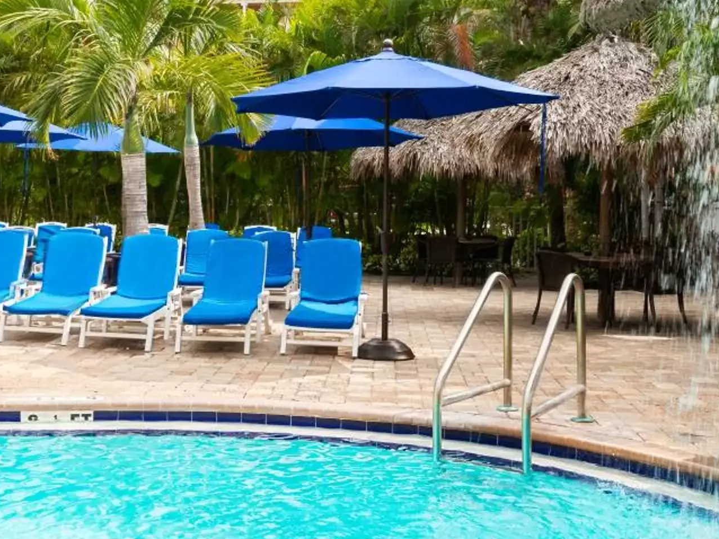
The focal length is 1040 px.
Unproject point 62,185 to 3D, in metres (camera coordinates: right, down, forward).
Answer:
(-5.99, -1.71, 20.40)

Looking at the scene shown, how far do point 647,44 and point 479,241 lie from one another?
13.0ft

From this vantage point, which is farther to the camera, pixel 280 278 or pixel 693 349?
pixel 280 278

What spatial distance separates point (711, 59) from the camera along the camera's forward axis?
9.03 m

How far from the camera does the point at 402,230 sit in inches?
811

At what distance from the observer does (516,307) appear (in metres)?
12.9

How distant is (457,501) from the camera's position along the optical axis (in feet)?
17.2

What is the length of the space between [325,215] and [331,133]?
22.9ft

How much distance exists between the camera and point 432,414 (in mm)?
6069

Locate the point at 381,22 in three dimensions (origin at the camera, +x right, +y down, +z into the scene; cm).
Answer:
(35, -440, 1883)

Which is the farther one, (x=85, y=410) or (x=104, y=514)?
(x=85, y=410)

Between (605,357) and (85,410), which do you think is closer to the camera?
(85,410)

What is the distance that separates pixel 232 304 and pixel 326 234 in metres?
5.80

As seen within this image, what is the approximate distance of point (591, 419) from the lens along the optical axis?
20.5 ft

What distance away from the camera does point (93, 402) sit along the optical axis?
6.25m

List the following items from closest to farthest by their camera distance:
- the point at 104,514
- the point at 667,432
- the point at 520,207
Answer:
the point at 104,514
the point at 667,432
the point at 520,207

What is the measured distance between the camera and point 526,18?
1754cm

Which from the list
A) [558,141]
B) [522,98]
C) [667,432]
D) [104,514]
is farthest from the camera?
[558,141]

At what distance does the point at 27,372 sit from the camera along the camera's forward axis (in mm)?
7336

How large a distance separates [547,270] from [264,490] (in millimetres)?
5848

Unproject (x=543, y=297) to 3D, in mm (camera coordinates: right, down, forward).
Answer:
(2363, 373, 14386)

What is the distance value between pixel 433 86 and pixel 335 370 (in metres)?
2.28

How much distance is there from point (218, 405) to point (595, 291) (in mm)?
10142
